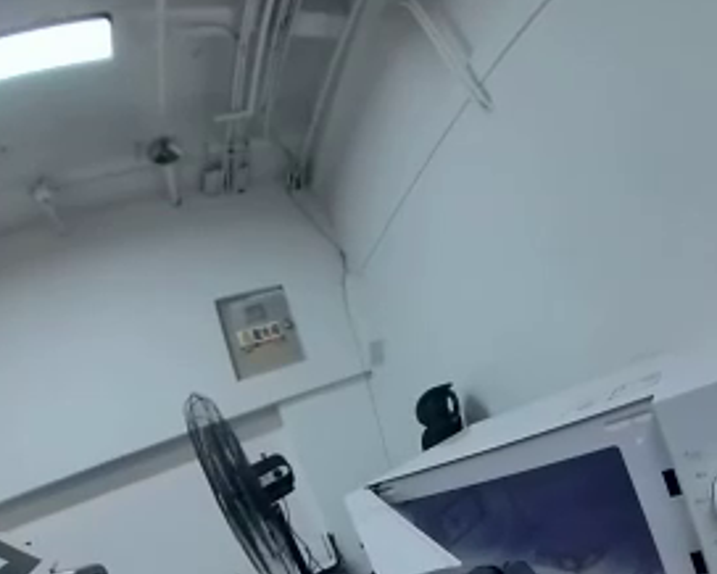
Query: How far from the camera would you say the spot at (x=238, y=138) is, in metres? Format: JSON
Result: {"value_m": 2.88}
Query: Tell me the distance from the viewpoint to the spot at (x=330, y=222). [metres] Format: JSON
Result: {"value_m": 3.33}
Query: Compared with the spot at (x=233, y=312), is the spot at (x=246, y=567) farther from the camera? Format: JSON
Result: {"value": false}
Query: Can you tell how far the spot at (x=375, y=177) is from the camera, in metres? Format: JSON
Result: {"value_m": 2.54}
Query: Can you tell how far the spot at (x=309, y=448) is from the camera, in metres? Format: JSON
Result: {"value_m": 2.66}
Query: Roughly how far is the spot at (x=246, y=567) from the spot at (x=330, y=222) in the actual scene, in metres? Format: JSON
Result: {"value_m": 2.56}
Query: Estimate, in the real 3D scene, the distance from the spot at (x=233, y=312) to the spot at (x=238, y=138). [metres] Format: JSON
Result: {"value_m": 1.18}
Query: How far is the spot at (x=354, y=190) from where the picture was taken, in metres? Format: JSON
Result: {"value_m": 2.83}
